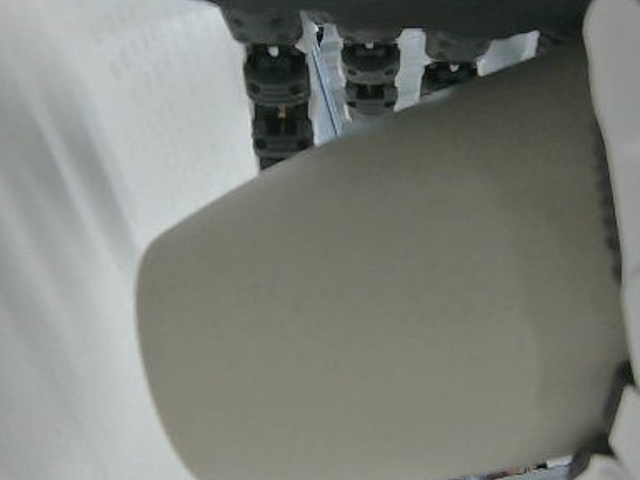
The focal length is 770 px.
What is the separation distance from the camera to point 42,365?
22.4 cm

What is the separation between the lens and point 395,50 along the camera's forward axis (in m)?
0.182

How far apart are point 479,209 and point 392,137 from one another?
0.019 metres

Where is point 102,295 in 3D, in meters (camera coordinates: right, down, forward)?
(-0.074, 0.019, 0.268)

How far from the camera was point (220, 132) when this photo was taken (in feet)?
1.503

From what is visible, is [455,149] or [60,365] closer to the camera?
[455,149]

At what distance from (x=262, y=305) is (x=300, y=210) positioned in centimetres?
1.5

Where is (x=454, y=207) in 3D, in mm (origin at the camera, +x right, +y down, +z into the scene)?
(18, -4, 103)

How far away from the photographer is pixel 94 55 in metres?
0.303

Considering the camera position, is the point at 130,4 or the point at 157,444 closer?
the point at 157,444

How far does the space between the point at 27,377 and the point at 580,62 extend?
6.75 inches

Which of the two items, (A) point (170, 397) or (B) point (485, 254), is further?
(A) point (170, 397)

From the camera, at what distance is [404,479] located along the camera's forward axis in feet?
0.390

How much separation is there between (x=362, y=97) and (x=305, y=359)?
0.338ft

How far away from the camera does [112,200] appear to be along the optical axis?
0.293 m

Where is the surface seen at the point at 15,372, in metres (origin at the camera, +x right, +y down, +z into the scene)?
(-0.081, 0.035, 0.211)

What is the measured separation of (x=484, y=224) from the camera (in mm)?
102

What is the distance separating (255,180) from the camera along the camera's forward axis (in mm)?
127

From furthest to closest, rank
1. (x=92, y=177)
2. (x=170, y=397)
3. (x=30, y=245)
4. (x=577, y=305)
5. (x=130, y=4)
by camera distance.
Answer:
(x=130, y=4) > (x=92, y=177) > (x=30, y=245) > (x=170, y=397) > (x=577, y=305)

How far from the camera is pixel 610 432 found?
0.319 feet

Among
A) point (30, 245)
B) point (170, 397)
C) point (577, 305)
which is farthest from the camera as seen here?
point (30, 245)
